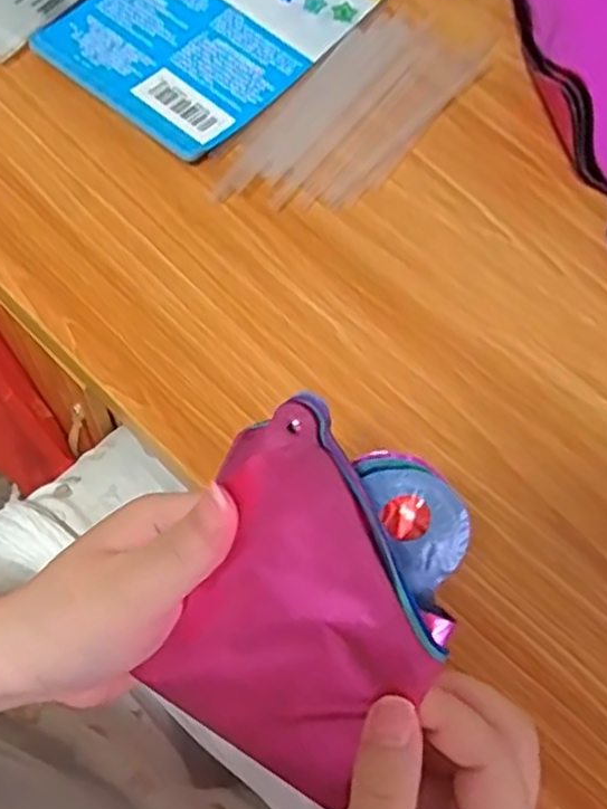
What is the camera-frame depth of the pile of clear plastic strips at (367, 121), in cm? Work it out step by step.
Edges: (220, 199), (413, 21)
Actual span across the line of sight ≈ 13.3 cm
Span in pixels = sqrt((413 - 220)^2 + (199 - 21)^2) = 263 px
Focal length ≈ 740 px
Distance from the camera = focal length * actual span / span in pixels = 740 * 13.3 / 263 = 37.4 cm
